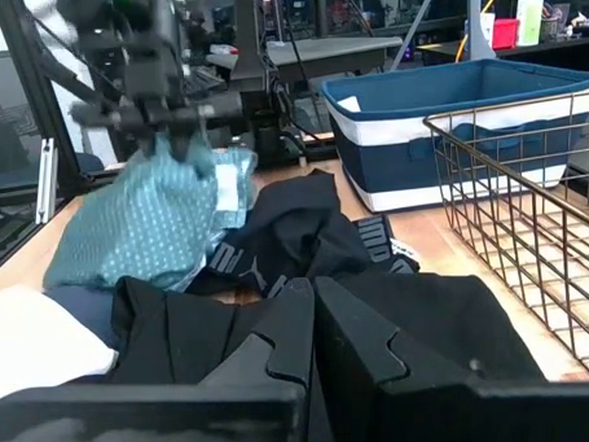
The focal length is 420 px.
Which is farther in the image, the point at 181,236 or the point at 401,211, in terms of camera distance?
the point at 401,211

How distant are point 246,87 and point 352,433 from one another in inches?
26.25

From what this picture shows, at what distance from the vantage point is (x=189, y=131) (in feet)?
1.343

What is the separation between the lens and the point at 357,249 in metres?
0.380

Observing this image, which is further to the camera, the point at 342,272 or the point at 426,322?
the point at 342,272

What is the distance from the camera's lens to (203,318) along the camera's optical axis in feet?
1.039

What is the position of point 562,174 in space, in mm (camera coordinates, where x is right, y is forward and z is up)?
(325, 518, 57)

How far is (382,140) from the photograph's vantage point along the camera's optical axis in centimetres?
46.0

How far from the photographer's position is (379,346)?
0.068 m

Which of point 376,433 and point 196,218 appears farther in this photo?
point 196,218

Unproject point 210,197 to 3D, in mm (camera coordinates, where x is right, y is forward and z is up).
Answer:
(-80, 393, 22)

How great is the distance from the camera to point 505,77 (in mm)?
640

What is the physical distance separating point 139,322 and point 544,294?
322mm

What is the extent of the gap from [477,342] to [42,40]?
76.1 centimetres

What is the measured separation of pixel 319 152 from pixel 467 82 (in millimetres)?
274

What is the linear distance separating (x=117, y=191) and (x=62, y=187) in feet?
1.443

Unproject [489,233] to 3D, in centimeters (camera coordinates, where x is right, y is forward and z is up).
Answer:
(20.9, 45.6, -1.4)

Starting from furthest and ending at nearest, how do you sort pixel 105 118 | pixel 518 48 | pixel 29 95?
1. pixel 518 48
2. pixel 29 95
3. pixel 105 118

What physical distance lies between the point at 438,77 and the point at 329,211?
429 millimetres

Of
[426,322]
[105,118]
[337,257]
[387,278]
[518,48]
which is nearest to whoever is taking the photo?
[426,322]

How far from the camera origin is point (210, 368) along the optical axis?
10.78 inches

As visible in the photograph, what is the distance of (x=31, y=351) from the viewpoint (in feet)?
0.848

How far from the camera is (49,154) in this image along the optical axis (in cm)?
71.4
